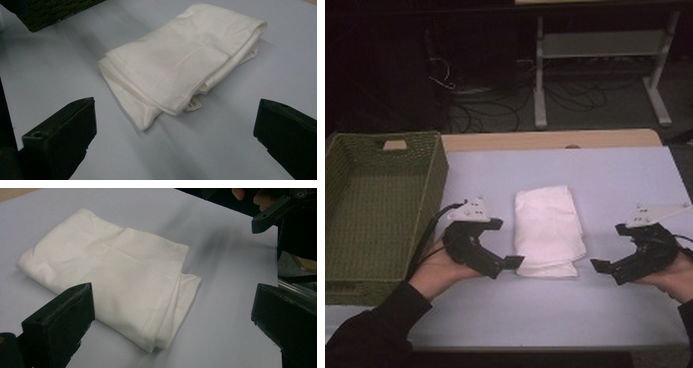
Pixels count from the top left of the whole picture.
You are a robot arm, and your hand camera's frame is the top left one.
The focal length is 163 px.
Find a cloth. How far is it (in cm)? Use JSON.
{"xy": [183, 62], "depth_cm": 20.8}
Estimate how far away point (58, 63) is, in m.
0.27
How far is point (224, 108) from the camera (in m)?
0.20
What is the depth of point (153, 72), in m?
0.21
